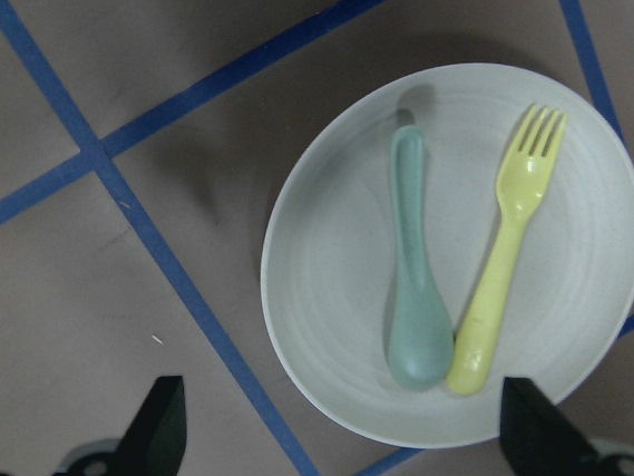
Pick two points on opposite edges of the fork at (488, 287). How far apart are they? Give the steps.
Physical span ~ 15.8 cm
Endpoints: (456, 391), (545, 107)
Span in pixels = sqrt((545 - 456)**2 + (391 - 107)**2) = 298 px
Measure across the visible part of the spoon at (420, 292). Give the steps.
Physical span ~ 14.1 cm
Endpoints: (420, 128), (420, 389)
Span in pixels = 389 - 128 = 261 px
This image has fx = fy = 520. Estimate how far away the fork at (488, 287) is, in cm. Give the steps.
Depth = focal length * physical span / span in pixels = 520 * 15.8 / 298 = 27.6 cm
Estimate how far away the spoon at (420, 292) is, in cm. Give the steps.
Depth = focal length * physical span / span in pixels = 520 * 14.1 / 261 = 28.1 cm
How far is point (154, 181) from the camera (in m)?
0.267
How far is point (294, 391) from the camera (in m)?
0.307
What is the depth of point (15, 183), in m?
0.260
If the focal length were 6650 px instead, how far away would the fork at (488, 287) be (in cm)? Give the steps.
Depth = focal length * physical span / span in pixels = 6650 * 15.8 / 298 = 352.6 cm
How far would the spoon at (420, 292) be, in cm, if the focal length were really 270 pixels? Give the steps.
Depth = focal length * physical span / span in pixels = 270 * 14.1 / 261 = 14.6 cm
